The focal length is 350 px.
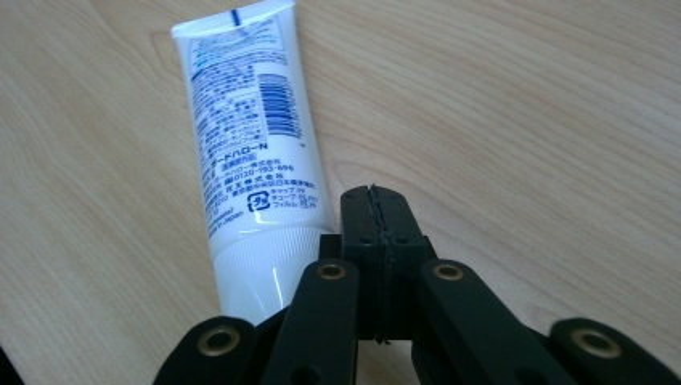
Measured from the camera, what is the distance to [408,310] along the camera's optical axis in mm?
77

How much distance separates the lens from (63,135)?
0.16m

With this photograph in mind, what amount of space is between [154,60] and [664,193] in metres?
0.23

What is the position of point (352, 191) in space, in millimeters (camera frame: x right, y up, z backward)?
(4, 0, -102)

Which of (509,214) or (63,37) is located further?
(63,37)

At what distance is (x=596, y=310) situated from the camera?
0.379ft

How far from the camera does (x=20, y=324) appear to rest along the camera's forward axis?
5.10 inches

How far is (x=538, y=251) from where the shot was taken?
4.90 inches

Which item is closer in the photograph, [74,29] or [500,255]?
[500,255]

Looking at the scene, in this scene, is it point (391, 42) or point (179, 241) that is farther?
point (391, 42)

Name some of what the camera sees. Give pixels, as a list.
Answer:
- toothpaste tube (252, 133)

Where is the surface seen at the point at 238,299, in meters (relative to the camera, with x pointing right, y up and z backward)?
(-0.027, -0.029, -0.094)

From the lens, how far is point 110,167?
0.502 ft

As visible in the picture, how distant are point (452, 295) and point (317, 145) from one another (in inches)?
3.87

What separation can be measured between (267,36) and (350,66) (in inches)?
1.57

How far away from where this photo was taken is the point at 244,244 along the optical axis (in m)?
0.12

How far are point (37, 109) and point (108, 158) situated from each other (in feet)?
0.17

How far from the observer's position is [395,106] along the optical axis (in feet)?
0.50
